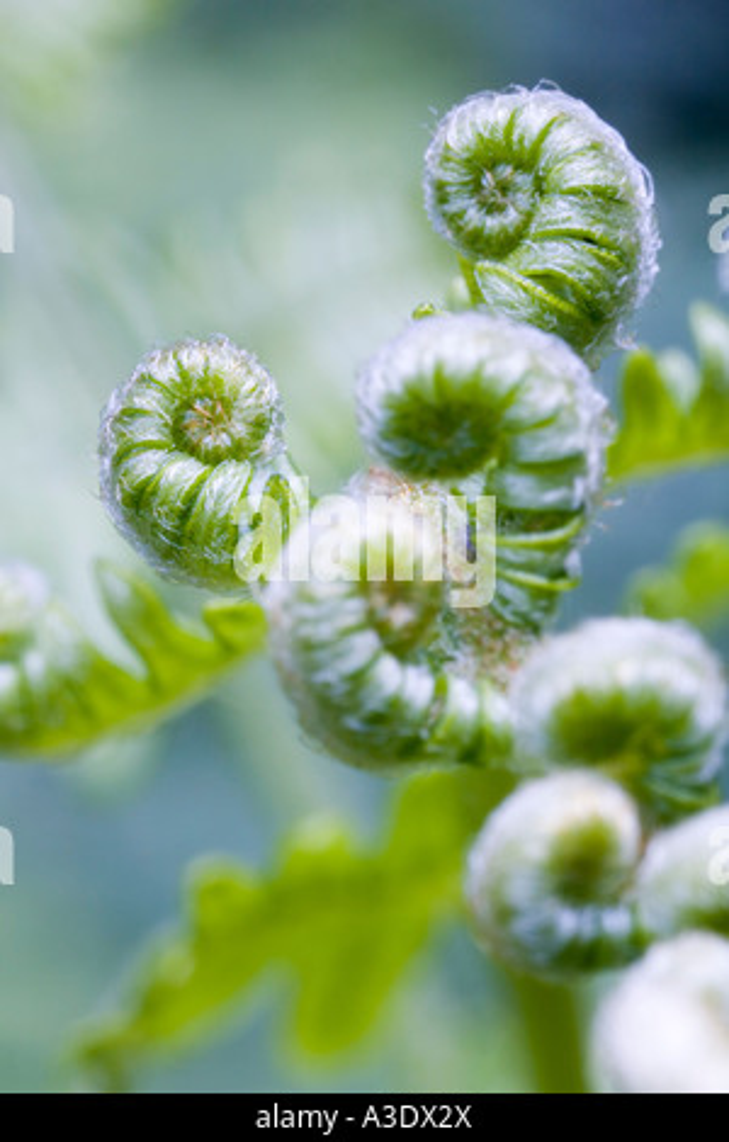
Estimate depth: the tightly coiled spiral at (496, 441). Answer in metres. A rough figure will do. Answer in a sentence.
The camera's distance to the tightly coiled spiral at (496, 441) comes out to 0.10 m.
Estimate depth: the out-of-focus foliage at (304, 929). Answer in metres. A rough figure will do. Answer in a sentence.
The camera's distance to the out-of-focus foliage at (304, 929) comes out to 0.15 m.
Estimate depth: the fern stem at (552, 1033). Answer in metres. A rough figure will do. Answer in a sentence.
The camera's distance to the fern stem at (552, 1033) comes out to 0.13 m.
